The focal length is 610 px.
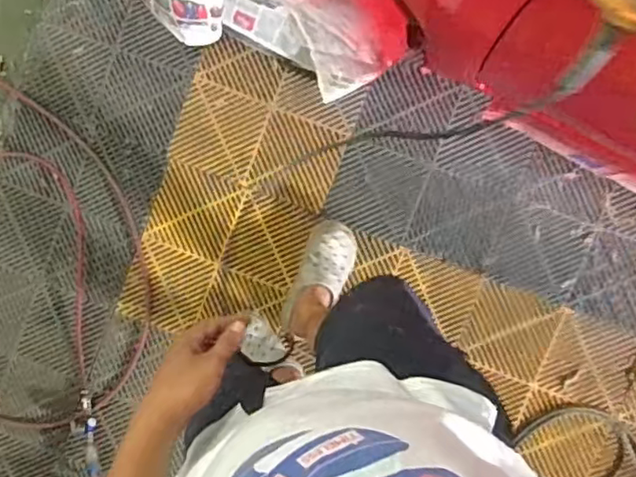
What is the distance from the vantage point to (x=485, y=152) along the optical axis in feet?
5.038

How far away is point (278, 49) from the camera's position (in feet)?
4.638

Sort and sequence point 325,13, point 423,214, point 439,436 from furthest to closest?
point 423,214 → point 325,13 → point 439,436

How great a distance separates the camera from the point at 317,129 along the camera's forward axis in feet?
4.934

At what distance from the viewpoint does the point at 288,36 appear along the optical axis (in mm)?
1330

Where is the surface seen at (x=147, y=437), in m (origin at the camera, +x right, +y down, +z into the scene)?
(-0.155, 0.182, 0.529)

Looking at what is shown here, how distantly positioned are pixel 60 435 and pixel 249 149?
83.1cm

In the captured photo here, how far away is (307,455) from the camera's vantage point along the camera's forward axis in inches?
16.72

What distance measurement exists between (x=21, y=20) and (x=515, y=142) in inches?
47.42

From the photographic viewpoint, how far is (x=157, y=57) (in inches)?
56.80

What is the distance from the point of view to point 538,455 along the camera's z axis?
5.108 ft

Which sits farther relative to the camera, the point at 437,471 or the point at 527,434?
the point at 527,434

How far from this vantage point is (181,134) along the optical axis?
1.455 m

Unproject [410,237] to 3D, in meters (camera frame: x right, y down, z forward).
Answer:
(0.204, 0.003, 1.526)

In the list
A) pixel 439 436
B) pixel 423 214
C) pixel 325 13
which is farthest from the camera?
pixel 423 214

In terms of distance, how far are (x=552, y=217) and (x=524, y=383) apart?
0.392 meters

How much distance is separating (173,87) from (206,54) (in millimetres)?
107

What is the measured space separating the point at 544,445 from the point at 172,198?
1.059 meters

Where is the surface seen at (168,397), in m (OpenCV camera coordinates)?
(-0.142, 0.151, 0.556)

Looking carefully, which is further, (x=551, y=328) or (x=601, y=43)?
(x=551, y=328)

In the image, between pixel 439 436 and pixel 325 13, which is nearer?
pixel 439 436

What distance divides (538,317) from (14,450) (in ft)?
4.262

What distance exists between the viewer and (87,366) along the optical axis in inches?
54.38
